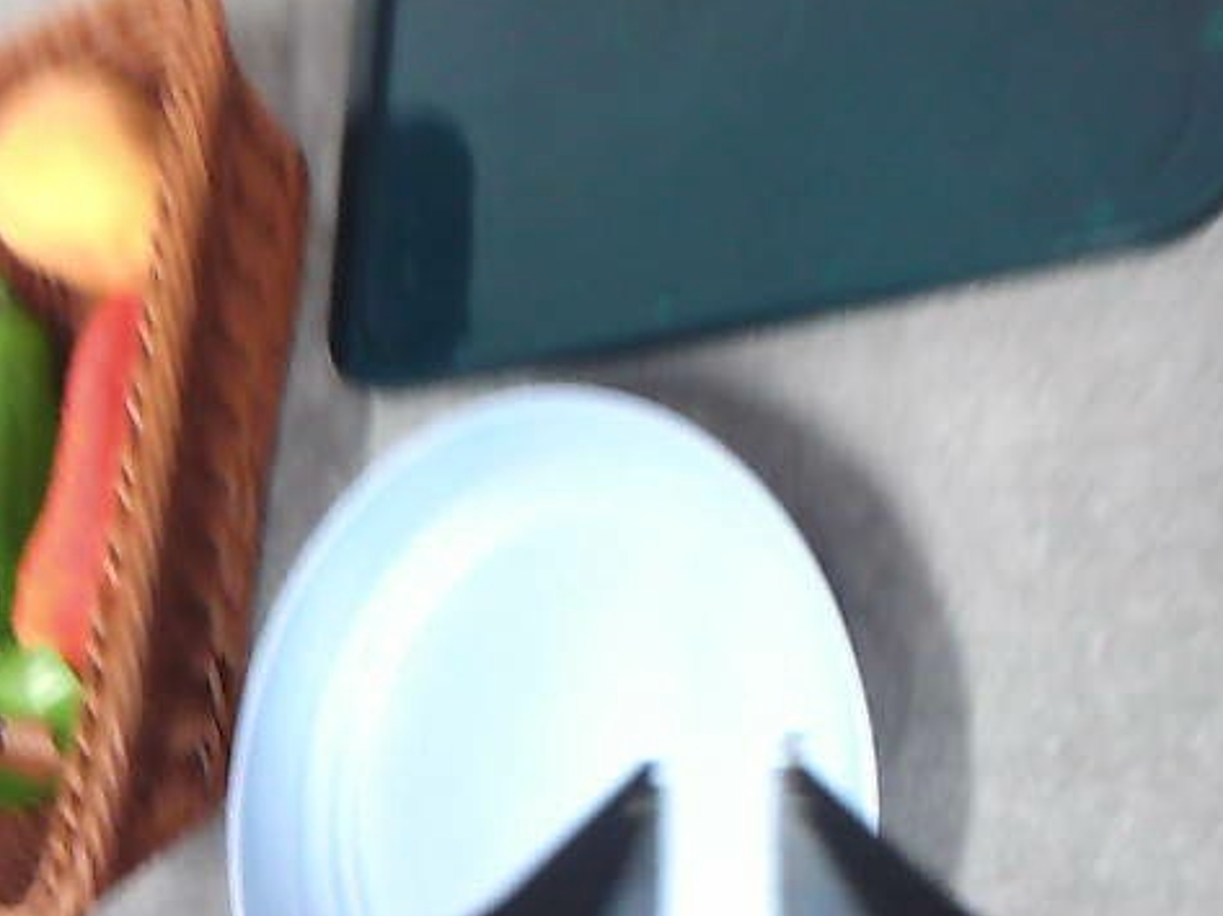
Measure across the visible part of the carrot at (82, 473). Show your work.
Real size ≈ 11.2 cm
Opposite edges: (46, 644), (121, 294)
Size in the image = sqrt((121 - 46)^2 + (644 - 294)^2) = 358 px
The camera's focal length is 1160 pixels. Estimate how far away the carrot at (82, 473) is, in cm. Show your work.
Distance = focal length * real size / size in the image = 1160 * 11.2 / 358 = 36.3 cm
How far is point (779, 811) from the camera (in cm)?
13.0
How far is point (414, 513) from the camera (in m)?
0.318
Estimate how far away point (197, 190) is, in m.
0.324
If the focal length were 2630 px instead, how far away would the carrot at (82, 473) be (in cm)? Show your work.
Distance = focal length * real size / size in the image = 2630 * 11.2 / 358 = 82.3 cm
